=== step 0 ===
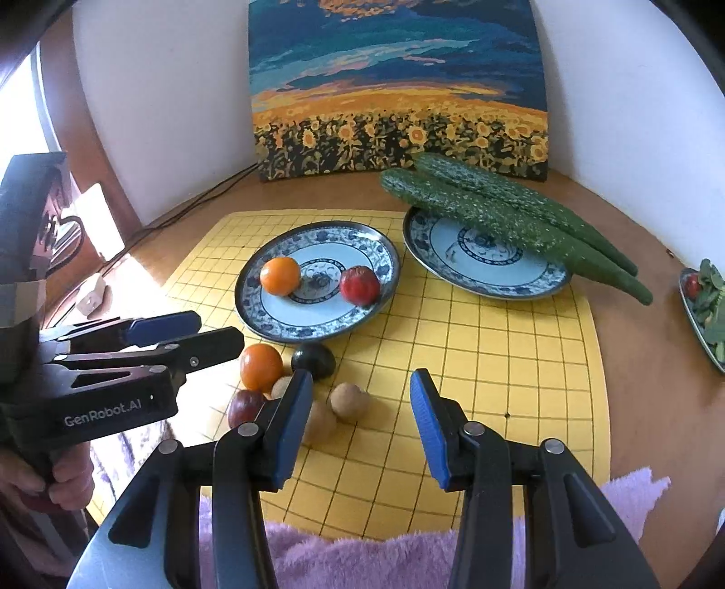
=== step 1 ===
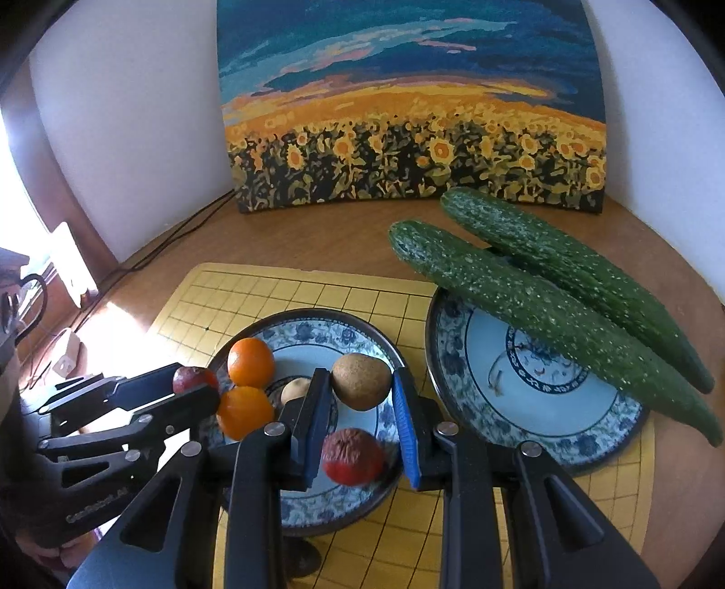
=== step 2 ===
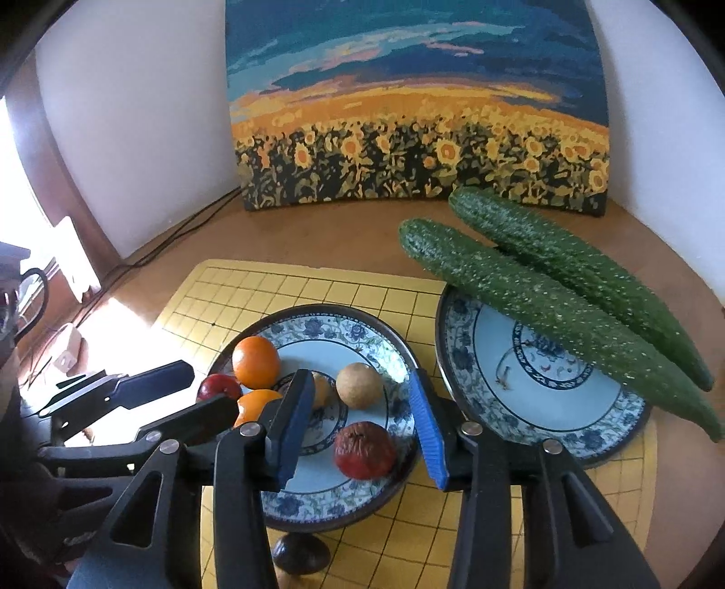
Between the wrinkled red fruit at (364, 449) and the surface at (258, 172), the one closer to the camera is the wrinkled red fruit at (364, 449).
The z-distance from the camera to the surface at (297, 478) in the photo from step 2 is 13.1 centimeters.
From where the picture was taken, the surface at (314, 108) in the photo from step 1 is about 26.0 centimeters away.
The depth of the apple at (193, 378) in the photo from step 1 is 13.2 centimeters.
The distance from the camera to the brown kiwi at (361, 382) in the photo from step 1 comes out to 11.0 centimeters.
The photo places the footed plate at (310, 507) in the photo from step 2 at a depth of 11.6 centimeters.
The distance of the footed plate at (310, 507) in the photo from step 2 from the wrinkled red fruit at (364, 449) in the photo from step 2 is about 5.1 centimeters.
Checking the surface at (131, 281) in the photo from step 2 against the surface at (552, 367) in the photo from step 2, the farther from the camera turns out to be the surface at (131, 281) in the photo from step 2.
